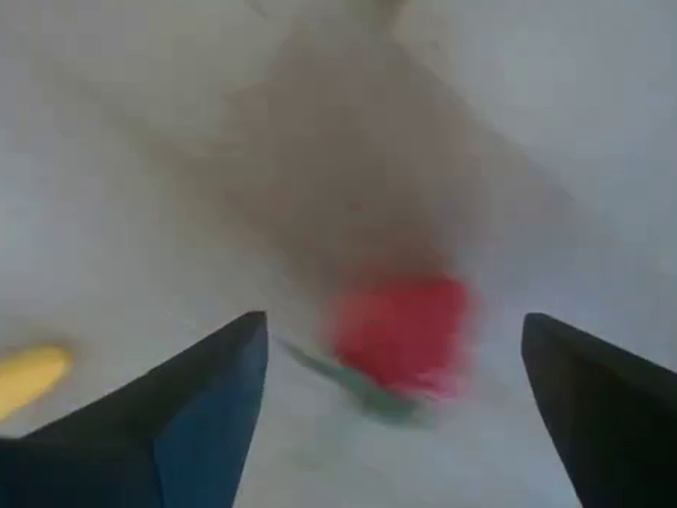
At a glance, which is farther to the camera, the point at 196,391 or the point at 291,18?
the point at 291,18

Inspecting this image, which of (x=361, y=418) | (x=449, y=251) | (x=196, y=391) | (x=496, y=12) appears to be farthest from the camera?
(x=361, y=418)

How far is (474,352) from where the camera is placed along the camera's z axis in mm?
125

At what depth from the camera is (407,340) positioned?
0.125 m

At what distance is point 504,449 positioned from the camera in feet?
0.445

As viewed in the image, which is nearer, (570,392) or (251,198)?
(570,392)

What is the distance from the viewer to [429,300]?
0.396 ft

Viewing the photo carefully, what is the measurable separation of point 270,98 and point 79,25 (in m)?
0.044

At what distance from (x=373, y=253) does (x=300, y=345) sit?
0.033 meters

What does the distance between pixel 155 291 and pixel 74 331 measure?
0.092ft

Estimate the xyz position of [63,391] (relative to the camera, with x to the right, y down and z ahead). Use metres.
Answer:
(-0.081, 0.041, 0.145)

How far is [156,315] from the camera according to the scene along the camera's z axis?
0.132 metres

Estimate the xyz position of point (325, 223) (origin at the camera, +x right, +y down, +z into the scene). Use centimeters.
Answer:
(-0.3, -0.7, 11.6)

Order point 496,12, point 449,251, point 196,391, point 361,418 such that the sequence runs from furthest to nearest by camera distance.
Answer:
point 361,418, point 449,251, point 496,12, point 196,391

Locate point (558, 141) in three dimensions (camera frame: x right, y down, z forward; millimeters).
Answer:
(48, -24, 102)

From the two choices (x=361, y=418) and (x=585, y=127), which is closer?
(x=585, y=127)

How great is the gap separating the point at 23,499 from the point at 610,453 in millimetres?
80

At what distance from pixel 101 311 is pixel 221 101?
0.067m

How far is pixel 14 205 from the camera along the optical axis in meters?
0.123

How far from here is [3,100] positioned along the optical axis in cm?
11.3

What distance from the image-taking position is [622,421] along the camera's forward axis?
0.073m

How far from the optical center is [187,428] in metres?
0.063

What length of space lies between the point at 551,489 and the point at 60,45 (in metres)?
0.173
